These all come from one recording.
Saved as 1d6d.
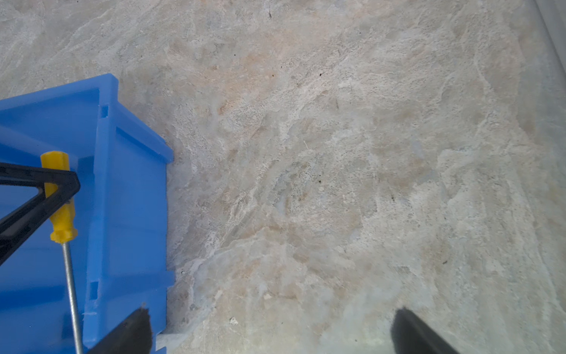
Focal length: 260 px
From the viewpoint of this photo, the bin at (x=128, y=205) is 0.234 m away.
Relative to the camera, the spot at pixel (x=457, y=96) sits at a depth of 0.298 m.
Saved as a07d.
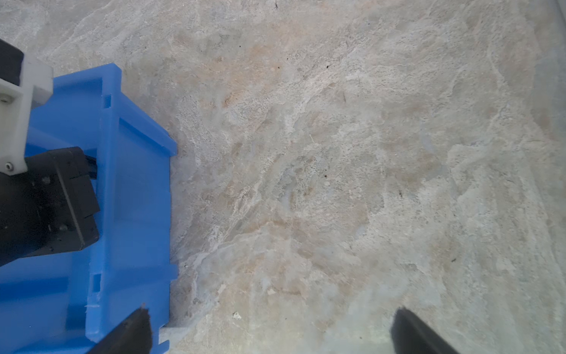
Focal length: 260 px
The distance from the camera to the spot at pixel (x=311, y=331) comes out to 0.252 m.
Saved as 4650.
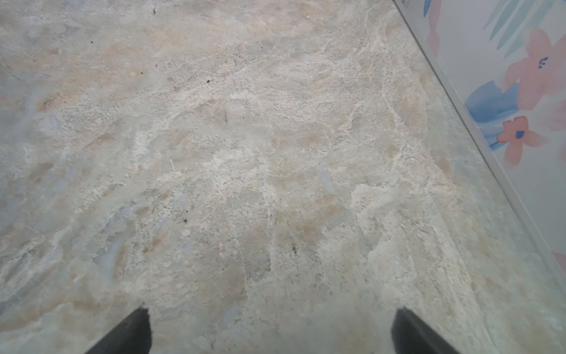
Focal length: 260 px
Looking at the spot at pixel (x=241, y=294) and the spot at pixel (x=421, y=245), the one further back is the spot at pixel (x=421, y=245).
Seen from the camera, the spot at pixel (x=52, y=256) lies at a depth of 0.155 m.
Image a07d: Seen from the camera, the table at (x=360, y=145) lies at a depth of 0.289 m.
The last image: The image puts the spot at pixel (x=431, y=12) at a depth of 0.398 m.
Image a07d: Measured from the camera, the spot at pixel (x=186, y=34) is 0.361 m away.
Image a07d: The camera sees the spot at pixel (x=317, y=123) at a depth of 0.302 m.
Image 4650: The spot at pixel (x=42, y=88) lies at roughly 0.211 m from the camera.
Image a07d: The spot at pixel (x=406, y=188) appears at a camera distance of 0.273 m.
